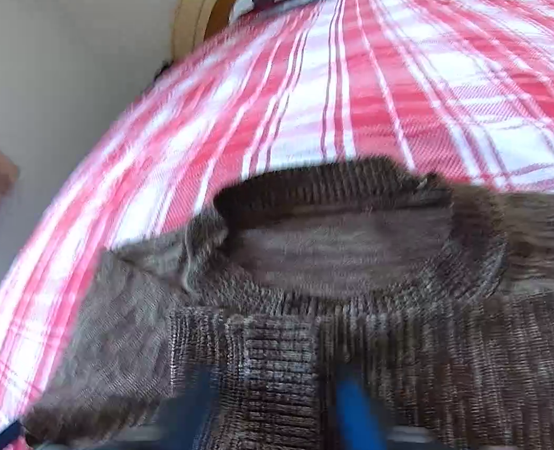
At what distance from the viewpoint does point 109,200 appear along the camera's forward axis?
38.9 cm

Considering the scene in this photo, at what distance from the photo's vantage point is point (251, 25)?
0.980 meters

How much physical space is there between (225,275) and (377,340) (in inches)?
3.75

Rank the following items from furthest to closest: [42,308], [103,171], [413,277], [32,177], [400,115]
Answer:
[32,177], [103,171], [42,308], [400,115], [413,277]

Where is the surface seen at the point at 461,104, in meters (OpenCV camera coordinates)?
(0.145, -0.103, 0.213)

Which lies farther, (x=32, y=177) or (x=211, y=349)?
(x=32, y=177)

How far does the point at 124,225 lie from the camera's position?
0.996 feet

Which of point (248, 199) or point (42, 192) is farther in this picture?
point (42, 192)

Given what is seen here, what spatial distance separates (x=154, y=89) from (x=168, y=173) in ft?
2.396

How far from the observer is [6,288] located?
17.54 inches

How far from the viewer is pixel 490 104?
0.659 ft

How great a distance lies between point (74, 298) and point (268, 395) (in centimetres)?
26.3

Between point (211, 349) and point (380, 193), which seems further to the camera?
point (380, 193)

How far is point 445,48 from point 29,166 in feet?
5.068

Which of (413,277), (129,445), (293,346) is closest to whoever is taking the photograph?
(129,445)

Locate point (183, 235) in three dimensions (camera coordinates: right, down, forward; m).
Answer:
(-0.066, 0.006, 0.221)

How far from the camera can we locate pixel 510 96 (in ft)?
0.653

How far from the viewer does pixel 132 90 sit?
167.3cm

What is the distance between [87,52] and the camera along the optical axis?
4.745ft

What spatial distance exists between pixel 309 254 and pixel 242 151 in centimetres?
15.0

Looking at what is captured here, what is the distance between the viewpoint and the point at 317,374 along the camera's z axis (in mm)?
108

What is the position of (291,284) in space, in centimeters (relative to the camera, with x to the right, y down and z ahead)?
(0.8, 3.0, 15.9)

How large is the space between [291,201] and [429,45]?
0.305 metres
